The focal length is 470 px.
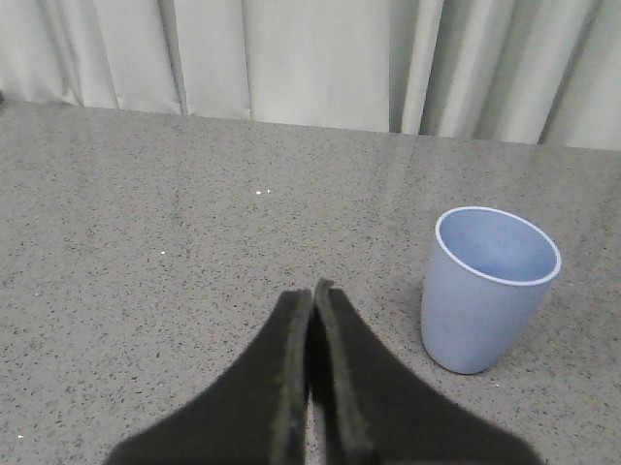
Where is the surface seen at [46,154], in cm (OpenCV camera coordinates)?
(-30.4, -6.5, 55.0)

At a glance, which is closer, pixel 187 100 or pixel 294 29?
pixel 294 29

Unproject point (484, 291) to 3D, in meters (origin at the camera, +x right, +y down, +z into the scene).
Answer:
(0.103, 0.048, 0.285)

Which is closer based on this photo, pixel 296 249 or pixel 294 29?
pixel 296 249

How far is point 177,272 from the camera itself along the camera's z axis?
412 millimetres

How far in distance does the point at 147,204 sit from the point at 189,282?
12.5 cm

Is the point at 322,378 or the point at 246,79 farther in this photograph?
the point at 246,79

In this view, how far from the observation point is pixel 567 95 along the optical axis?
0.683m

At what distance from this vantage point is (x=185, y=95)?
0.641 metres

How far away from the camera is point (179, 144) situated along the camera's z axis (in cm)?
59.2

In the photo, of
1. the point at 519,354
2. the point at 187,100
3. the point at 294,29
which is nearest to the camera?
the point at 519,354

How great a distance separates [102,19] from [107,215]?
0.873ft

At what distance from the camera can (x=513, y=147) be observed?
2.174ft

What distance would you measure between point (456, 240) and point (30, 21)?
0.573 m

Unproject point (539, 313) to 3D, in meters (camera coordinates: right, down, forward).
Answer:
(0.193, 0.087, 0.407)

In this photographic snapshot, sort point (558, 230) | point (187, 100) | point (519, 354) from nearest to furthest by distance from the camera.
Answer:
point (519, 354)
point (558, 230)
point (187, 100)

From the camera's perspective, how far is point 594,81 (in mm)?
655

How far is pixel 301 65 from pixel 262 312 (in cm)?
36.5

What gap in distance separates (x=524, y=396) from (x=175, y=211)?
1.138 ft

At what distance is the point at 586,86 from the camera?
0.663m

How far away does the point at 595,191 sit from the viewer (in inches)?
22.89

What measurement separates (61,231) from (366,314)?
0.946ft

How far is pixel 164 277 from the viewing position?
0.405 m
